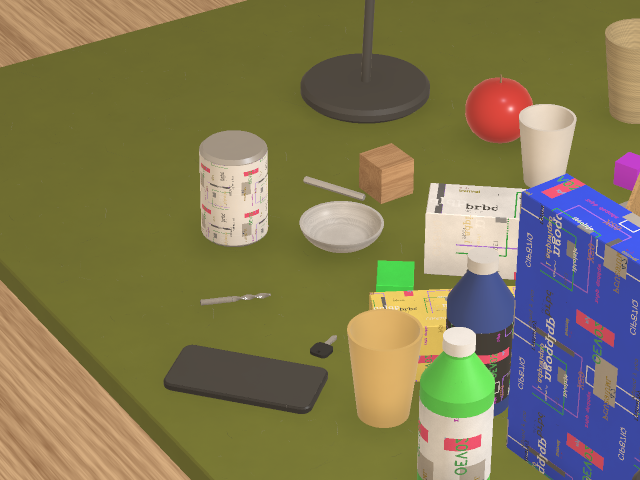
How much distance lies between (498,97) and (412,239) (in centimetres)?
24.0

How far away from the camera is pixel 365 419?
2.21m

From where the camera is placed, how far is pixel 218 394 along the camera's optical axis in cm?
224.3

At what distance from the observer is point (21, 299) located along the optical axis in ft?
8.01

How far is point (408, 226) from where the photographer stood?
2.53 m

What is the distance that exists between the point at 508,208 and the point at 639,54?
361 mm

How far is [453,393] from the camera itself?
6.719 feet

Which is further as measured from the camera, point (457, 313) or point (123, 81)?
point (123, 81)

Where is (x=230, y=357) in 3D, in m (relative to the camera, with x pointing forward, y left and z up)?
(2.294, 0.091, -0.119)

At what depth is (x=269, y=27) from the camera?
2945 millimetres

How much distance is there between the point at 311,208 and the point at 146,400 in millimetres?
367

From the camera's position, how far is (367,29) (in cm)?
275.2

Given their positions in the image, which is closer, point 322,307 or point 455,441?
point 455,441

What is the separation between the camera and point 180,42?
9.538 feet

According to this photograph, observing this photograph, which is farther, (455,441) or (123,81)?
(123,81)

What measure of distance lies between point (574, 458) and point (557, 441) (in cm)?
2.4

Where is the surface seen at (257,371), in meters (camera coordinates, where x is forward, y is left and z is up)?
(2.274, 0.063, -0.132)
